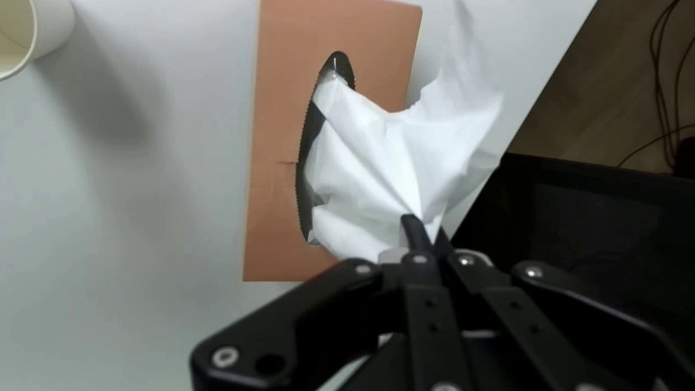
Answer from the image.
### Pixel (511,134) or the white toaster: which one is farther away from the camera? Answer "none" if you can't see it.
none

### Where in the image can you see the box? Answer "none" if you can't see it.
(278,95)

